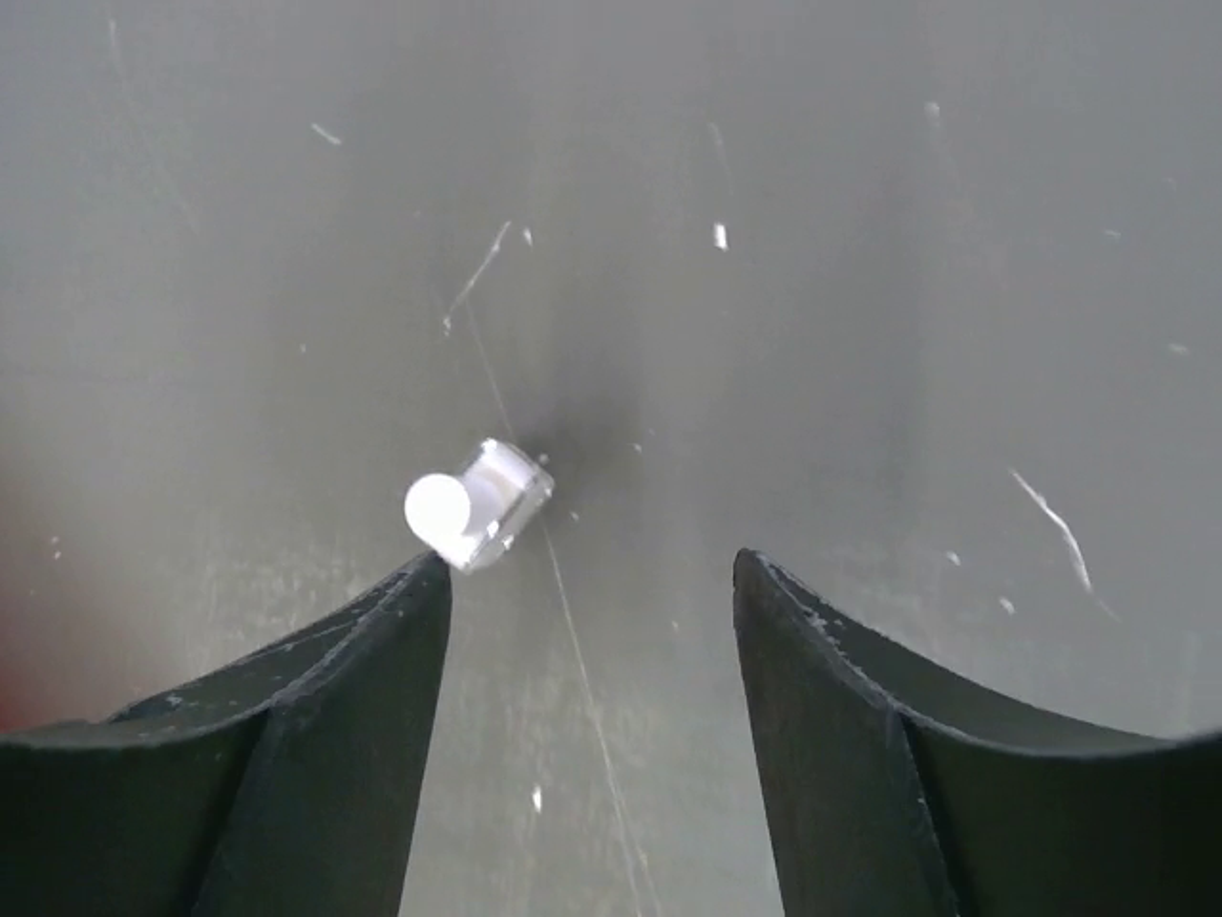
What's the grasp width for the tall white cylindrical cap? 1.5cm
